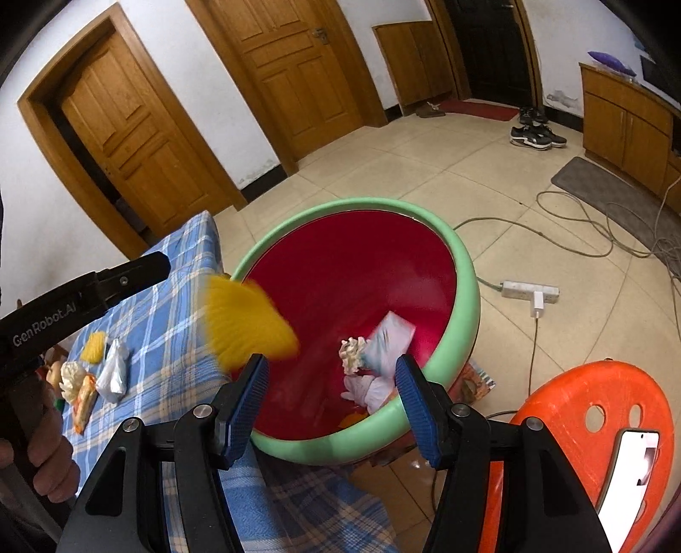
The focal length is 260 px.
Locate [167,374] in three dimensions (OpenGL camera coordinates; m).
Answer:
(-0.148, -0.074, -0.191)

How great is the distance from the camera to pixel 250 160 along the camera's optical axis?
1.594 metres

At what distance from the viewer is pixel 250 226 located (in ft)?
5.020

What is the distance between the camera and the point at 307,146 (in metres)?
1.910

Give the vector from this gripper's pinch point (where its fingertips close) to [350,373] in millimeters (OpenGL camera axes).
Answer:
(23, -85, -245)

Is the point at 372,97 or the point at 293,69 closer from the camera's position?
the point at 293,69

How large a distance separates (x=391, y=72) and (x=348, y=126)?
63.0 centimetres

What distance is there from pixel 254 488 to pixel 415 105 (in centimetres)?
257.2

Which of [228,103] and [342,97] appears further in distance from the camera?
[342,97]

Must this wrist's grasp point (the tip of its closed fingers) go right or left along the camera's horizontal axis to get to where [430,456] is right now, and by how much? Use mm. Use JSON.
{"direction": "right", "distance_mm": 28}

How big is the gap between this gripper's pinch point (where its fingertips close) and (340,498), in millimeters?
143

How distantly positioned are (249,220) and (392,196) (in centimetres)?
92.1

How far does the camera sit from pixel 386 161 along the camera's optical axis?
141.9 cm

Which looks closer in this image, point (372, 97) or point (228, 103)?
point (228, 103)

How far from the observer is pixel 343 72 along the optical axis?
63.55 inches

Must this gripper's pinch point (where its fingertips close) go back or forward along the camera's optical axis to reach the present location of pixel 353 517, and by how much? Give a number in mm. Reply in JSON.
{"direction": "forward", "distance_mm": 20}

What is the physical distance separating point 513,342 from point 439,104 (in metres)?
2.352

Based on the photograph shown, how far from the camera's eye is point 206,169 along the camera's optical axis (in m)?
1.635

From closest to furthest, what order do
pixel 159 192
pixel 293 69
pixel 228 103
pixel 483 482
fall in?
pixel 483 482
pixel 228 103
pixel 293 69
pixel 159 192

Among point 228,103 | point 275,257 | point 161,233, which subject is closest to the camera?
point 275,257

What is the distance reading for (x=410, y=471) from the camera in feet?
1.594

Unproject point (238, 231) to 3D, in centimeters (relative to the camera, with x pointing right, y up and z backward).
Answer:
(-60.5, 37.5, -155.4)

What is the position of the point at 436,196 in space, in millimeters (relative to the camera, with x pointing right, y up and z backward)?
(452, 420, -1056)

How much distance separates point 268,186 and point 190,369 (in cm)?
182.9

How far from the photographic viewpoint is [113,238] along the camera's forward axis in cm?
136.1

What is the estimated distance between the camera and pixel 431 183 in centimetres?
112.5

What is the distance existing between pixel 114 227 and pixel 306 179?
57.01 inches
